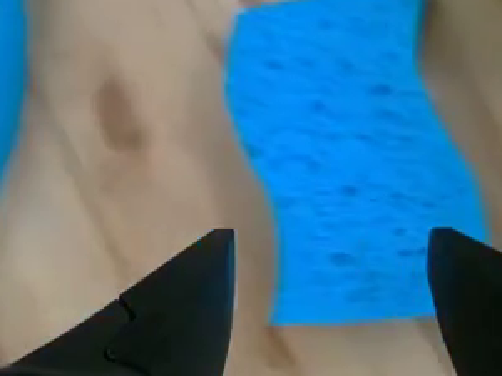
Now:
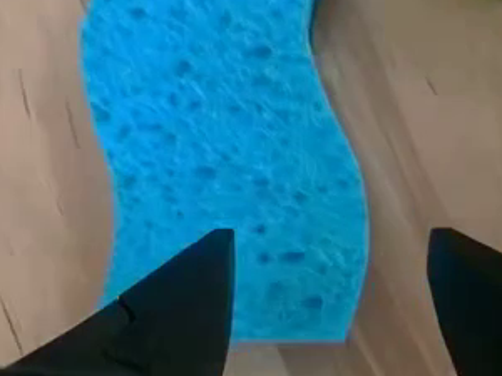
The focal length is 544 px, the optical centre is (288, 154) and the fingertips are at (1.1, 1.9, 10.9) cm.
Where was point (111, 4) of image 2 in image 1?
[246, 57]
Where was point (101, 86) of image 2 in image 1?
[250, 127]
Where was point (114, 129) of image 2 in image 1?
[268, 162]
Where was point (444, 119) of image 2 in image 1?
out of view
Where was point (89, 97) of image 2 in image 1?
[240, 137]
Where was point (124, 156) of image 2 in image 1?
[280, 183]
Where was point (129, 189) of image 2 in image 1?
[288, 209]
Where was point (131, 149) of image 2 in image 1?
[284, 177]
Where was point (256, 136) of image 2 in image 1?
[385, 158]
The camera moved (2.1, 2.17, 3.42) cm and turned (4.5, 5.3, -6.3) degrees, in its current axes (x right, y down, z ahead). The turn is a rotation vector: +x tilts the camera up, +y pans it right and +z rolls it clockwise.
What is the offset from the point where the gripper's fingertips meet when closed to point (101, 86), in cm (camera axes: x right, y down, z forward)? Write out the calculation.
Match in image 1: (250, 127)
Lens distortion: small
Without the rotation = (250, 127) rotated by (-4.5, -5.3, 6.3) degrees = (200, 163)
Shift in x = 200 - 101 = 99 px
Pixels from centre = 200 - 288 = -88 px
Depth = (focal length * move right - pixels from centre * move ahead) / shift = (544 * 2.1 - (-88) * 3.42) / 99 = (1142.4 - (-300.96)) / 99 = 1443.36 / 99 = 14.6 cm
Right of the camera = (x - centre x) * depth / focal length = (101 - 288) * 14.6 / 544 = -5.0 cm
Down from the camera = (y - centre y) * depth / focal length = (86 - 154) * 14.6 / 544 = -1.8 cm
Offset = (right, down, depth) - fingertips = (-5.0, -1.8, 14.6) - (1.1, 1.9, 10.9) = (-6.1, -3.7, 3.7) cm
Between the fingers? no
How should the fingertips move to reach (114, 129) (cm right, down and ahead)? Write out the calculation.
Match in image 1: (268, 162)
Lens distortion: small
Without the rotation = (268, 162) rotated by (-4.5, -5.3, 6.3) degrees = (214, 200)
Shift in x = 214 - 114 = 100 px
Pixels from centre = 214 - 288 = -74 px
Depth = (focal length * move right - pixels from centre * move ahead) / shift = (544 * 2.1 - (-74) * 3.42) / 100 = (1142.4 - (-253.08)) / 100 = 1395.48 / 100 = 14.0 cm
Right of the camera = (x - centre x) * depth / focal length = (114 - 288) * 14.0 / 544 = -4.5 cm
Down from the camera = (y - centre y) * depth / focal length = (129 - 154) * 14.0 / 544 = -0.6 cm
Offset = (right, down, depth) - fingertips = (-4.5, -0.6, 14.0) - (1.1, 1.9, 10.9) = (-5.6, -2.5, 3.1) cm
Between the fingers? no
